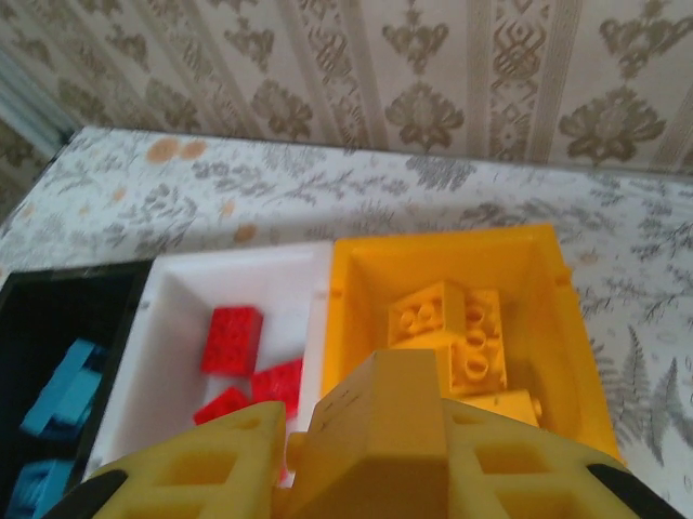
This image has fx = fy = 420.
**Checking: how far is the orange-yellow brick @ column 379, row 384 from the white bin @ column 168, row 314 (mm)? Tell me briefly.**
approx 217 mm

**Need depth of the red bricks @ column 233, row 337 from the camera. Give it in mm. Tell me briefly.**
That's 296 mm.

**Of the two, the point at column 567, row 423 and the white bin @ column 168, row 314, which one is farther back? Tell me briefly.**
Looks like the white bin @ column 168, row 314.

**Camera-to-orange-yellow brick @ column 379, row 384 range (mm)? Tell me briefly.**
Maybe 78 mm.

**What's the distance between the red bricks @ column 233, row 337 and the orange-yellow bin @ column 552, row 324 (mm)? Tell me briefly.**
Looks like 203 mm.

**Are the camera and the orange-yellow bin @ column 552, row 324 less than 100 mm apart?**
No.

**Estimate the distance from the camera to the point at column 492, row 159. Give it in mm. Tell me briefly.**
About 373 mm from the camera.

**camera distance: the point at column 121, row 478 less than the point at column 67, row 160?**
Yes.

